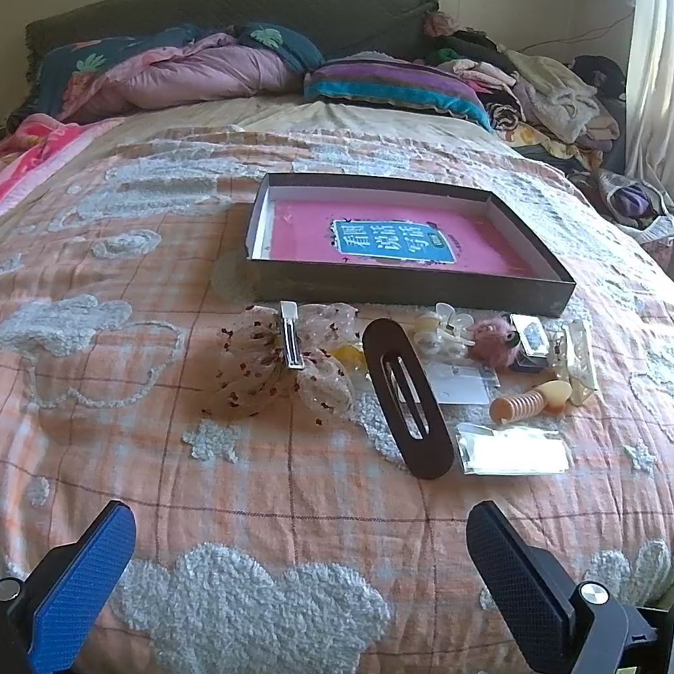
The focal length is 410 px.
[request] If the robot collected items in top-down order as shown in the photo, which of the long dark brown clip or the blue card at column 380, row 239 would be collected later?
[reply] The long dark brown clip.
[request] If the camera faces along -z, as in OpenGL, which would have the larger z coordinate, the blue card at column 380, row 239 or the long dark brown clip?
[reply] The long dark brown clip.
